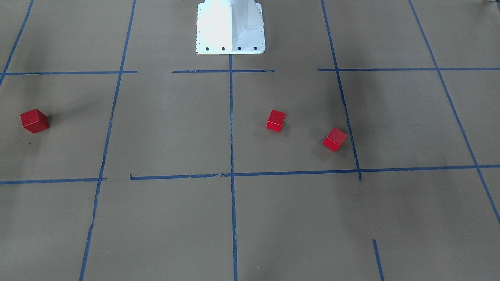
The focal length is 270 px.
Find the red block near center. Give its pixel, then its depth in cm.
(275, 121), 86.2 cm
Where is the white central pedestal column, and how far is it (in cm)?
(223, 26), 100.2 cm
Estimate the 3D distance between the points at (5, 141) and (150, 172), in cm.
47.1
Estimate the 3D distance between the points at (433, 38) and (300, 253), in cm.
103.6
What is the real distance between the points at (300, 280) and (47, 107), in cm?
96.2
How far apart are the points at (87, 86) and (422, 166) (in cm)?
116.8
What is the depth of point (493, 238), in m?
0.787
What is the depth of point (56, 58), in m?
0.981
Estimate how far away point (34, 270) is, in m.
0.705
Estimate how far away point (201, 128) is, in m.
0.895
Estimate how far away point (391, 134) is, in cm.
92.2
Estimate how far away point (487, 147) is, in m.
0.920
